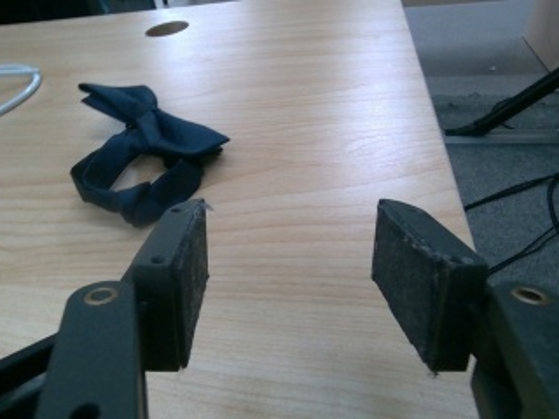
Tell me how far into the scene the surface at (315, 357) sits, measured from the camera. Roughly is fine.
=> around 5 in
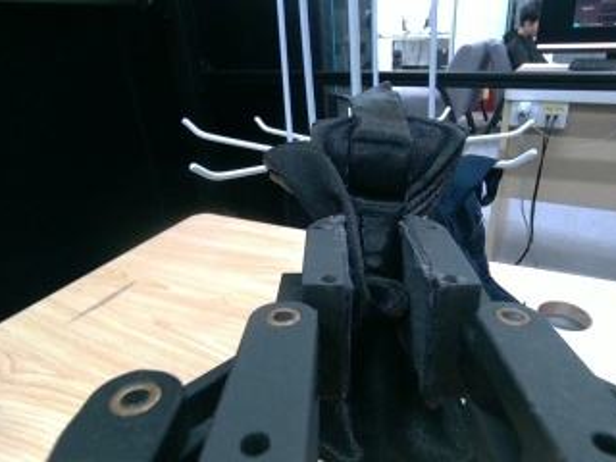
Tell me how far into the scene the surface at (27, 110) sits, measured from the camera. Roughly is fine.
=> around 43 in
